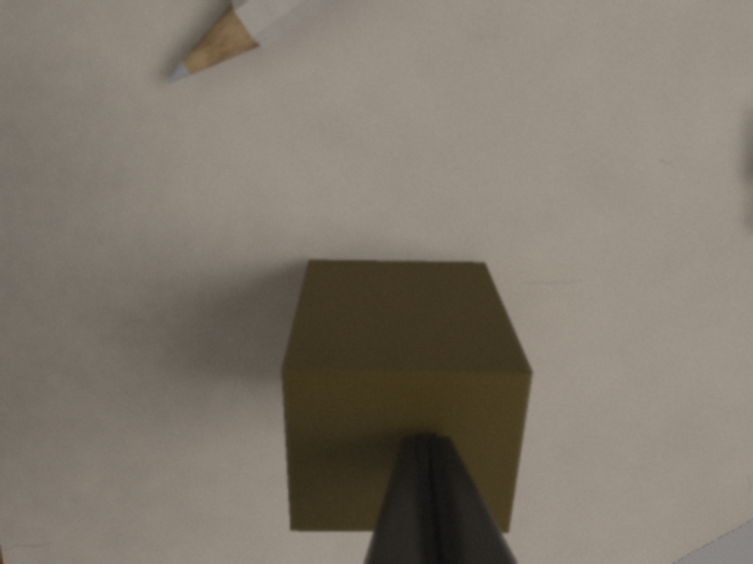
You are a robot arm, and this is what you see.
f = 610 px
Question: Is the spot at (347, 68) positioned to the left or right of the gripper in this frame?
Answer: left

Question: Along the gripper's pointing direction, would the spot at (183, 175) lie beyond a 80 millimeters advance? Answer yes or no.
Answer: no

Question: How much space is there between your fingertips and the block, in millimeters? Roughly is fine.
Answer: ~15 millimeters

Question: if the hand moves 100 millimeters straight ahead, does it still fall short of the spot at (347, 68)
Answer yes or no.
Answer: no

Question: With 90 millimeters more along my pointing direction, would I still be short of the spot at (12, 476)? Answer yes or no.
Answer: no

